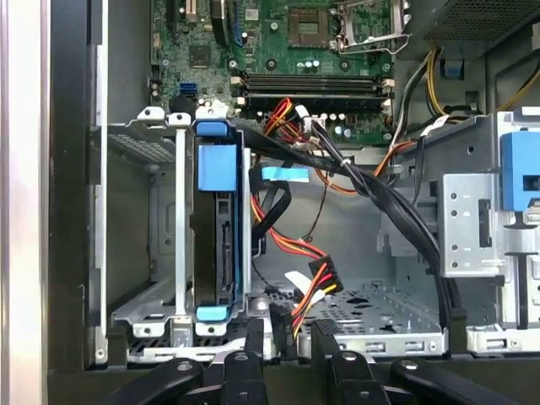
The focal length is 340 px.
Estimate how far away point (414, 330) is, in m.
0.217
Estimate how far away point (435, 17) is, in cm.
28.1
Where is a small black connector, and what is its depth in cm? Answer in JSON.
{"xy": [315, 265], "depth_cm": 21.6}
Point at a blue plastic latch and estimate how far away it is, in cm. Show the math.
Pixel: (520, 147)
Edges: (520, 132), (520, 211)
Apparent size = 211 - 132 = 79 px
Real size: about 4.5 cm
Depth = focal length * real size / apparent size = 340 * 4.5 / 79 = 19.4 cm
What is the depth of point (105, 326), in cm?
17.8
